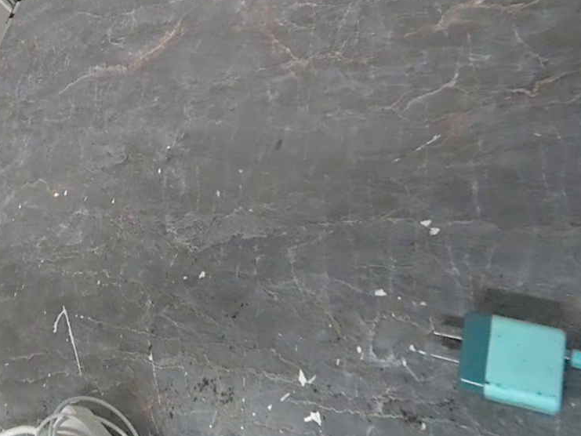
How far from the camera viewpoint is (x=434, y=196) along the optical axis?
408 millimetres

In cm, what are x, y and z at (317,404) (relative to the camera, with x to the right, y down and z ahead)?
(1.3, 11.7, 38.4)

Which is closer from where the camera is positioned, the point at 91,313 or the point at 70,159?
the point at 91,313

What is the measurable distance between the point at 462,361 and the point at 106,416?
27.2 cm

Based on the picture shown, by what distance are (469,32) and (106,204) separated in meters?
0.336

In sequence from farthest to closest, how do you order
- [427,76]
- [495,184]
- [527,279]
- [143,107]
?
1. [143,107]
2. [427,76]
3. [495,184]
4. [527,279]

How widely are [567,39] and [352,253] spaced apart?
18.9 centimetres

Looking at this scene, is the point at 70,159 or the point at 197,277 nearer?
the point at 197,277

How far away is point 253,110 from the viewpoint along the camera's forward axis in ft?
1.592

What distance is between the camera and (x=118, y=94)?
560 mm

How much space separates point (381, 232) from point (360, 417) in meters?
0.117

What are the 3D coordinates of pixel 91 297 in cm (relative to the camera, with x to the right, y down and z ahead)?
(-18.8, 7.3, 47.6)

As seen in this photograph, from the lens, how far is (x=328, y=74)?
0.471 meters

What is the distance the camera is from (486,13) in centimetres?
44.3

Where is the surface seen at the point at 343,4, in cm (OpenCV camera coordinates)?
(4.1, -17.6, 49.2)

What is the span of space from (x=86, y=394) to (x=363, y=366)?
0.767 feet

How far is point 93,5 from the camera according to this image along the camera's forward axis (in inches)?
25.10

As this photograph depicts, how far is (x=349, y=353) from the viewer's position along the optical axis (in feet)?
1.276

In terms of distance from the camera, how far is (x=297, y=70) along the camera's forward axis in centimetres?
48.4

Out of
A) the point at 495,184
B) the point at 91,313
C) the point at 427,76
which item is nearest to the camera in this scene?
the point at 495,184

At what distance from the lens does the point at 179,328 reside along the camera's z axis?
17.13 inches

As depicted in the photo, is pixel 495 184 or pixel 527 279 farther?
pixel 495 184

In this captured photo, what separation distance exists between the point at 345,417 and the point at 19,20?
0.668m
